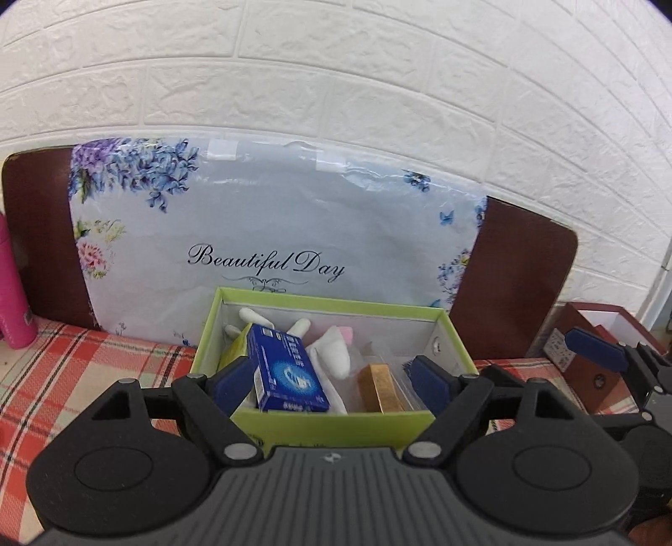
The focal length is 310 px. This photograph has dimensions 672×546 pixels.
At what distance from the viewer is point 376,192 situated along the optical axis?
30.4cm

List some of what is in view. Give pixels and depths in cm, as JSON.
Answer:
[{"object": "blue carton", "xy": [289, 369], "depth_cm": 26.0}, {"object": "flowered bag", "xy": [272, 235], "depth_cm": 31.5}, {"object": "green box", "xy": [336, 424], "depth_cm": 23.1}, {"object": "brown board", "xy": [516, 269], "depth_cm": 37.5}, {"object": "checked cloth", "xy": [83, 365], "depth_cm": 29.1}, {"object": "gold block", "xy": [380, 388], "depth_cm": 28.9}]

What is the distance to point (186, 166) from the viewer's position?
267 mm

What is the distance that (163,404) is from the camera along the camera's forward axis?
3.29 inches

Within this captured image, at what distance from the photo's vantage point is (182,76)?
0.779ft

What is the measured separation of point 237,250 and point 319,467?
0.948 feet

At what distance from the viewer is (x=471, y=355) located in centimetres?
44.7

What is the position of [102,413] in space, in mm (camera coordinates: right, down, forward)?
(-67, 38, 67)

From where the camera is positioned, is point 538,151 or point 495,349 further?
point 495,349

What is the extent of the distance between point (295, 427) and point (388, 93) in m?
0.323

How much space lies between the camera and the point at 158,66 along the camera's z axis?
0.226 meters

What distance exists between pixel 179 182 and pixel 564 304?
61.7 centimetres

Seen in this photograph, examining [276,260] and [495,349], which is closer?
[276,260]

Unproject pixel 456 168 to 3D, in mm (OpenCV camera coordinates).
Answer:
(143, -133, 320)

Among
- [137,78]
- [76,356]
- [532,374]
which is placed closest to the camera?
[137,78]

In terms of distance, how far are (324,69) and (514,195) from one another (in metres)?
0.277

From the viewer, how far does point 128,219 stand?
11.04 inches

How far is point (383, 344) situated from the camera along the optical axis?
39.9 cm
